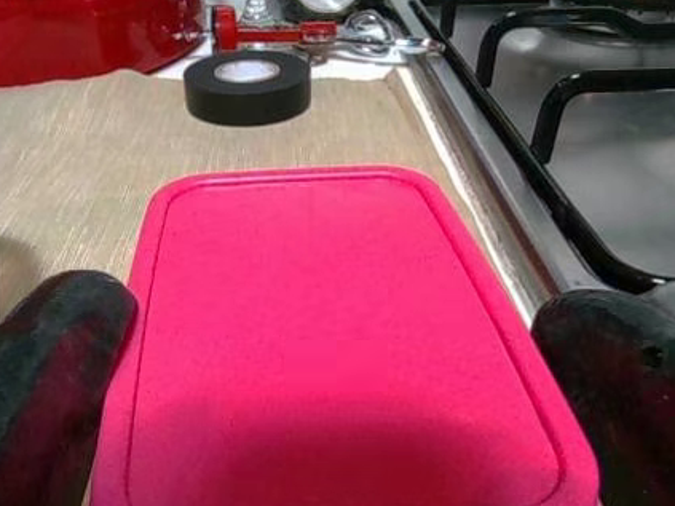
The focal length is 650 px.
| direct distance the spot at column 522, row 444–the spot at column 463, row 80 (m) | 0.30 |
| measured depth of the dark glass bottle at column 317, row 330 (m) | Dark glass bottle not visible |
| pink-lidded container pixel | column 332, row 359 |
